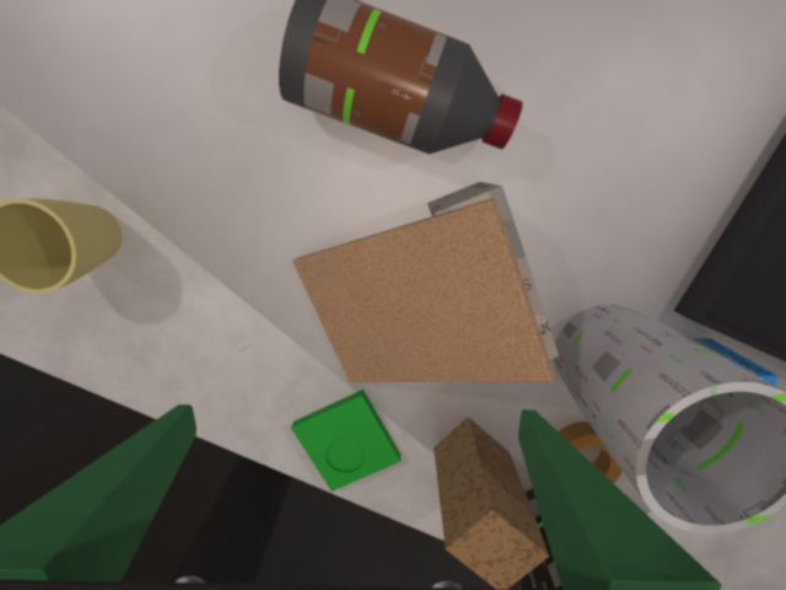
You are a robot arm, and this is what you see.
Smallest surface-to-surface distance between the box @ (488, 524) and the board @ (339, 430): 2.8 cm
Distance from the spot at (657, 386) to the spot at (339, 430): 23.3 cm
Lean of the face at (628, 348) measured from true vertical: 1°
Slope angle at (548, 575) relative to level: 90°
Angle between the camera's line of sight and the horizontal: 74°
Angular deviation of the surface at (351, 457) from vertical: 90°
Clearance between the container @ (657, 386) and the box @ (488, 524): 7.0 cm
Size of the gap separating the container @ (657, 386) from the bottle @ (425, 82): 13.7 cm
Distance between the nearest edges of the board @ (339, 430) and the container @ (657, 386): 14.5 cm
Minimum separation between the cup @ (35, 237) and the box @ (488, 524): 28.5 cm
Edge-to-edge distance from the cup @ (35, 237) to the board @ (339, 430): 18.5 cm
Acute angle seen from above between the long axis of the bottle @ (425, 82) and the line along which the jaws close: 19°
